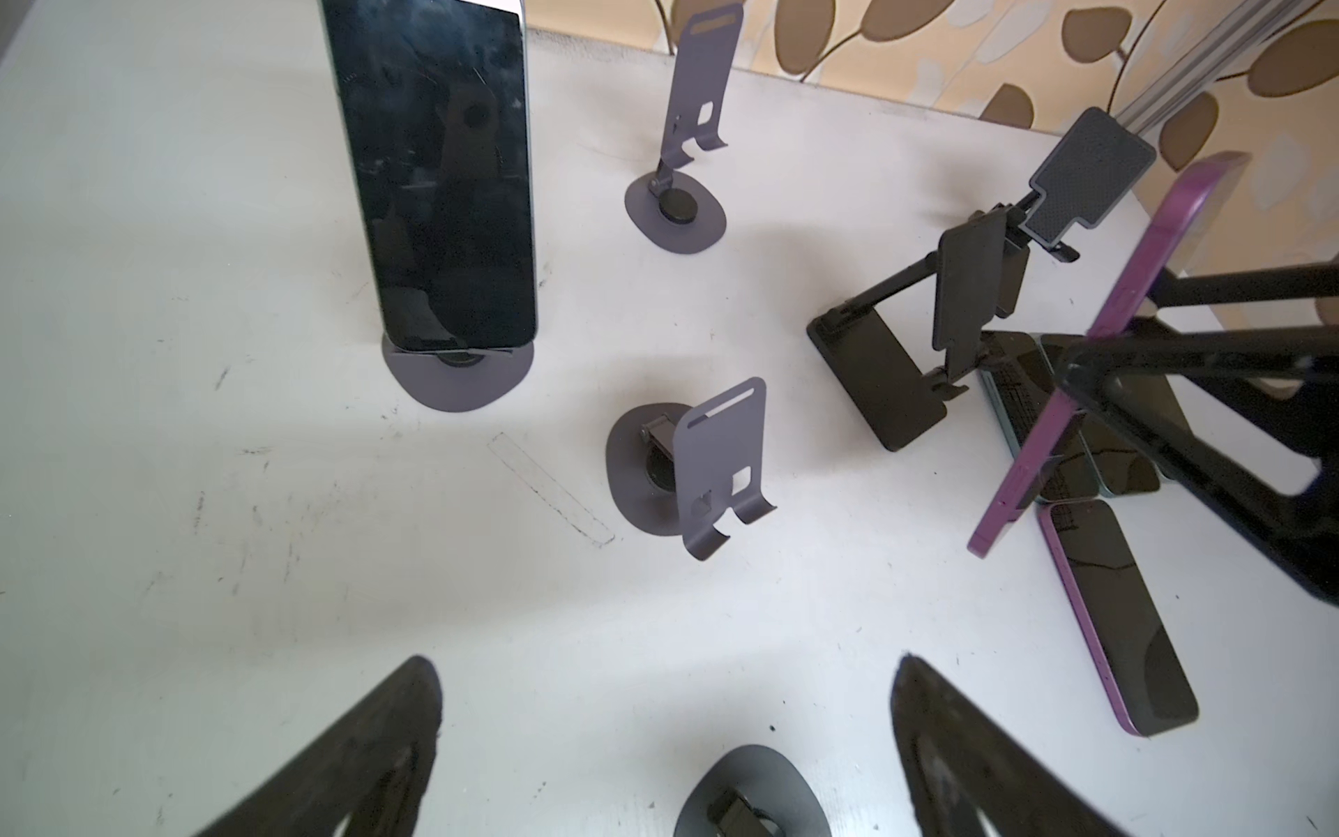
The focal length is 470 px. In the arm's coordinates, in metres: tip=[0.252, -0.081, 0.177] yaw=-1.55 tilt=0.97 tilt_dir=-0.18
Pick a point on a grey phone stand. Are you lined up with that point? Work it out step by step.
Grey phone stand: at (676, 448)
Where the gripper would land if lowered straight down: (573, 682)
Error right in the picture ~ 0.031 m
Error up in the picture ~ 0.088 m
Picture right, in the arm's axes = (cos(yaw), sin(yaw)) = (cos(-1.55), sin(-1.55)) = (0.021, -1.000)
Picture up, in the arm's axes = (-sin(yaw), cos(yaw)) = (1.000, 0.021)
Move = error right * picture right + error up * picture up = 0.031 * (0.021, -1.000) + 0.088 * (1.000, 0.021) = (0.089, -0.029) m
New position = tip + move = (0.252, -0.081) + (0.089, -0.029) = (0.341, -0.110) m
Distance to move = sqrt(0.089**2 + (-0.029)**2) = 0.094 m
Lined up (within 0.02 m)? 0.094 >= 0.02, so no
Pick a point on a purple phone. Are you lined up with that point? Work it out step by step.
Purple phone: at (1206, 181)
Where the gripper would land if lowered straight down: (573, 682)
Error right in the picture ~ 0.130 m
Error up in the picture ~ 0.107 m
Picture right, in the arm's axes = (cos(yaw), sin(yaw)) = (cos(-1.55), sin(-1.55)) = (0.021, -1.000)
Picture up, in the arm's axes = (-sin(yaw), cos(yaw)) = (1.000, 0.021)
Move = error right * picture right + error up * picture up = 0.130 * (0.021, -1.000) + 0.107 * (1.000, 0.021) = (0.110, -0.128) m
New position = tip + move = (0.252, -0.081) + (0.110, -0.128) = (0.362, -0.209) m
Distance to move = sqrt(0.110**2 + (-0.128)**2) = 0.169 m
Lined up (within 0.02 m)? 0.169 >= 0.02, so no
